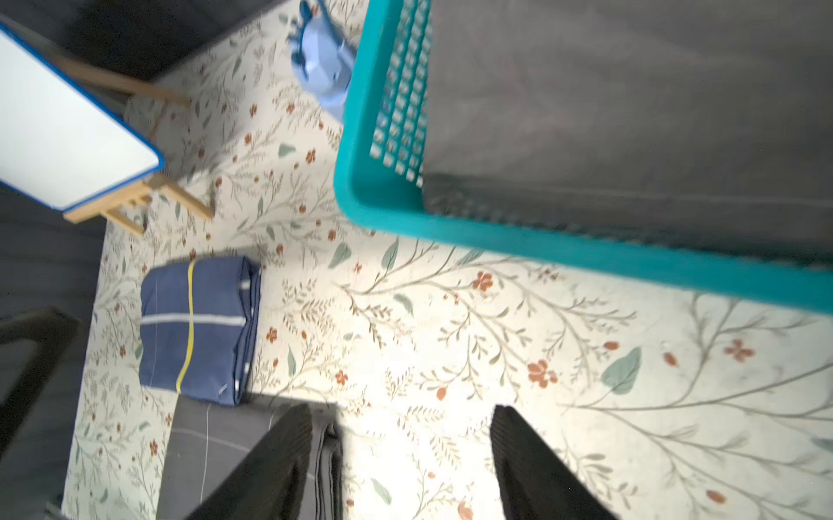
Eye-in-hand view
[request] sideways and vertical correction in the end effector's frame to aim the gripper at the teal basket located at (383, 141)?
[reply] Go 0.019 m to the left and 0.064 m up.
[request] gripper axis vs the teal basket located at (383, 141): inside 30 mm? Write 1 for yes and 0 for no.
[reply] 0
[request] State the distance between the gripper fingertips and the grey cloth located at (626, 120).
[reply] 0.179 m in a straight line.
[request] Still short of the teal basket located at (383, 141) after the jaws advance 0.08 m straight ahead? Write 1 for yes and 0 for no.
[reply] 1
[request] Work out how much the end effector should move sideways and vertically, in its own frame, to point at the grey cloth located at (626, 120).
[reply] The sideways and vertical offset from the gripper's axis to the grey cloth located at (626, 120) is 0.117 m to the right and 0.079 m up.
